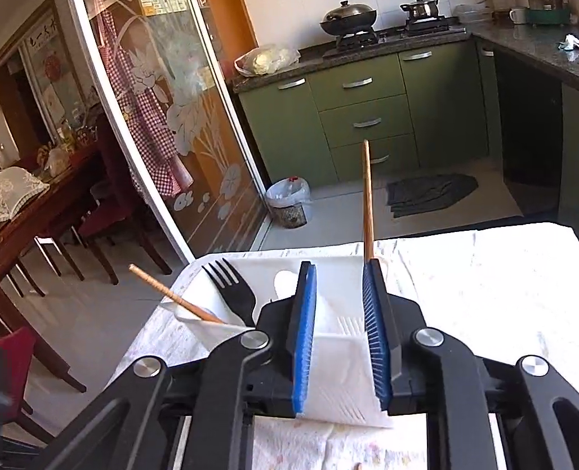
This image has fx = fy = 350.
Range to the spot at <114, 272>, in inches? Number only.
83.5
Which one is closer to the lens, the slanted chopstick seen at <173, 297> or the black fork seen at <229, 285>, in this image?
slanted chopstick
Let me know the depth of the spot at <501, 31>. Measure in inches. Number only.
45.8
